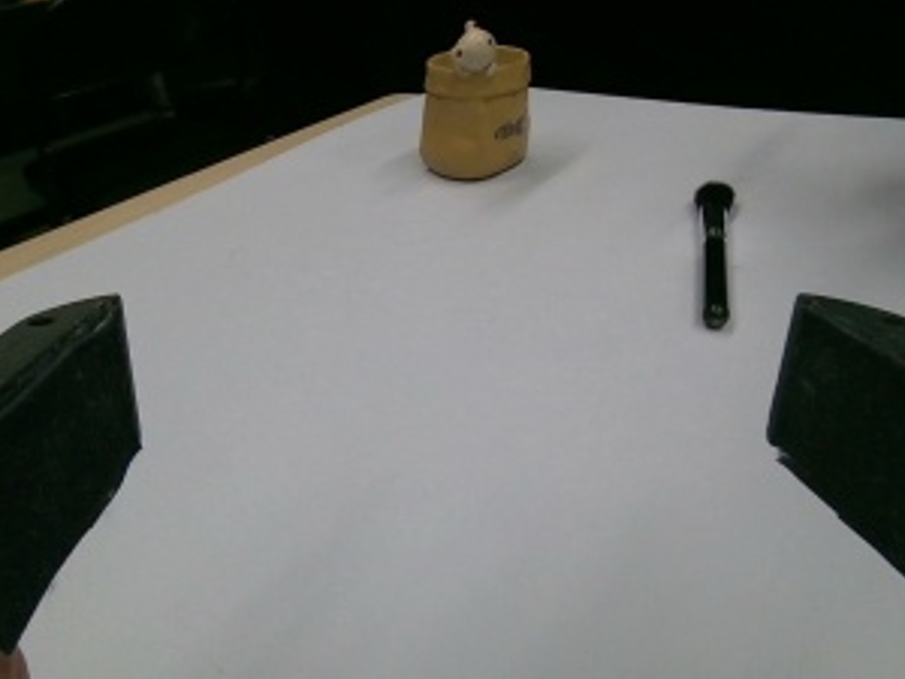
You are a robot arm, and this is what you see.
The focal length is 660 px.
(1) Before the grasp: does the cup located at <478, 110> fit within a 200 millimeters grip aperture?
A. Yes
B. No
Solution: A.
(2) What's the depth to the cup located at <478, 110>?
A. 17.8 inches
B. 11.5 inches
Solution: A.
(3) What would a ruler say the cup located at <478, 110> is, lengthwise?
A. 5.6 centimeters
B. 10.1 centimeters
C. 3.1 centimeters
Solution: B.
